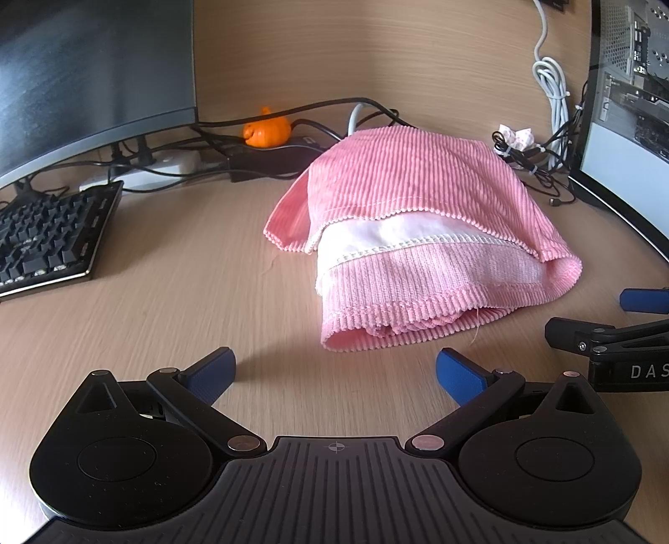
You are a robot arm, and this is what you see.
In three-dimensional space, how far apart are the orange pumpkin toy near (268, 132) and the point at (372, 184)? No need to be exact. around 20 centimetres
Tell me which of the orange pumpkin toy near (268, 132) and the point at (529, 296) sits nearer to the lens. the point at (529, 296)
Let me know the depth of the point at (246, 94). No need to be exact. around 35 centimetres
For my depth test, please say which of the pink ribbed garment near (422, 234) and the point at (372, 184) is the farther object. the point at (372, 184)
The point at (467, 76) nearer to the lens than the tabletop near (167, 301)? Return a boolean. false
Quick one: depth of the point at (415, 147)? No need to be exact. around 22 centimetres
